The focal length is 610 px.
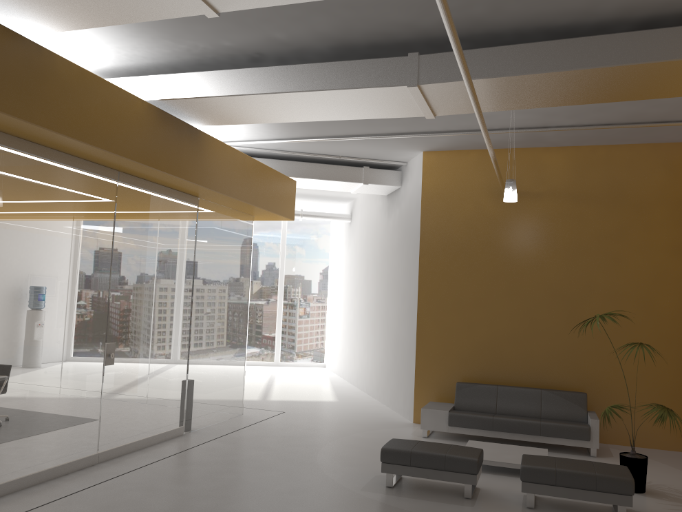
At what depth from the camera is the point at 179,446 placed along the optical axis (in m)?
7.71

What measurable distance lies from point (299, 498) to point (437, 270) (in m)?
5.06

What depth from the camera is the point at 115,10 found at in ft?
15.8

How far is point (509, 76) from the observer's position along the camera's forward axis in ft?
18.4

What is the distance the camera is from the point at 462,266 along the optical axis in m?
9.91

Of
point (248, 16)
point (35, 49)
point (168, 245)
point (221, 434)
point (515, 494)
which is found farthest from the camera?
point (221, 434)

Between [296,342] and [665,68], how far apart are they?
13681mm

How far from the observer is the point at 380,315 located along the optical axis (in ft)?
40.2

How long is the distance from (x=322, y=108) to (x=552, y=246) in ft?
15.4

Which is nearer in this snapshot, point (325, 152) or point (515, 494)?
point (515, 494)

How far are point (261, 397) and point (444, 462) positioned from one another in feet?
20.7

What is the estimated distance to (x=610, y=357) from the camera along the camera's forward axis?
9.12m

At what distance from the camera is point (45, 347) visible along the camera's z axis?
601cm

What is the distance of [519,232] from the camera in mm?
9680

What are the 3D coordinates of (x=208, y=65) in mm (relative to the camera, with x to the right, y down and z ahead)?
(-1493, -2153, 6898)

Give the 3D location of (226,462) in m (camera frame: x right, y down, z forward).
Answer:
(-1.32, 2.38, 7.06)

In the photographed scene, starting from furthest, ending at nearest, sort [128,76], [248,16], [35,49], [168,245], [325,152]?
[325,152] → [168,245] → [128,76] → [248,16] → [35,49]

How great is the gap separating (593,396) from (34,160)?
8.06 metres

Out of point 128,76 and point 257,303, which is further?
point 257,303

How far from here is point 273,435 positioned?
28.2ft

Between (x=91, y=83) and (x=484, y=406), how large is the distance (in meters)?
6.84

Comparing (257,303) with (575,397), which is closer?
(575,397)

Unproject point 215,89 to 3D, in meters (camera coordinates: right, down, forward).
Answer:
(-1.35, -1.78, 6.57)
